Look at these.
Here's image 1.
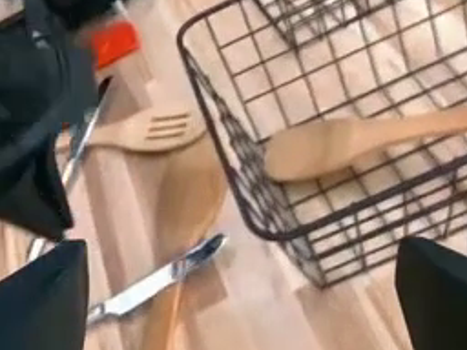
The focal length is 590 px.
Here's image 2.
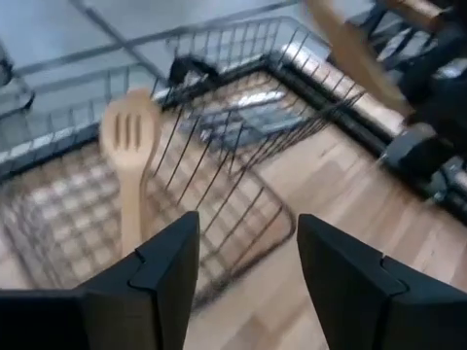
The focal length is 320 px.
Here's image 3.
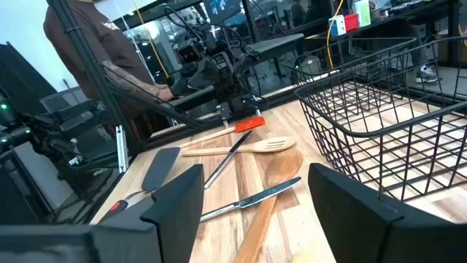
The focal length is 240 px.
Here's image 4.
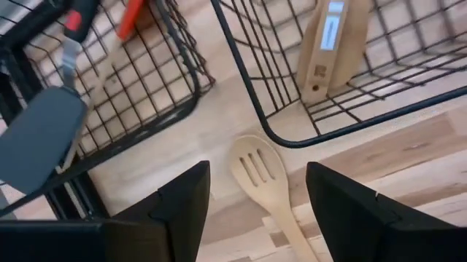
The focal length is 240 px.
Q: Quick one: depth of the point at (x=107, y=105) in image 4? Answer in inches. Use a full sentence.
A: The point at (x=107, y=105) in image 4 appears at a camera distance of 12.8 inches.
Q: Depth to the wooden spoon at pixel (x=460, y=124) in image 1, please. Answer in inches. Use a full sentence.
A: The distance from the camera to the wooden spoon at pixel (x=460, y=124) in image 1 is 16.0 inches.
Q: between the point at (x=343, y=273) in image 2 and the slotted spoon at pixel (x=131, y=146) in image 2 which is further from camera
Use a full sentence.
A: Of the point at (x=343, y=273) in image 2 and the slotted spoon at pixel (x=131, y=146) in image 2, the one farther from the camera is the slotted spoon at pixel (x=131, y=146) in image 2.
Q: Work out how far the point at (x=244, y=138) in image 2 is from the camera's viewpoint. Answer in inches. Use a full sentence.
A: The camera is separated from the point at (x=244, y=138) in image 2 by 21.7 inches.
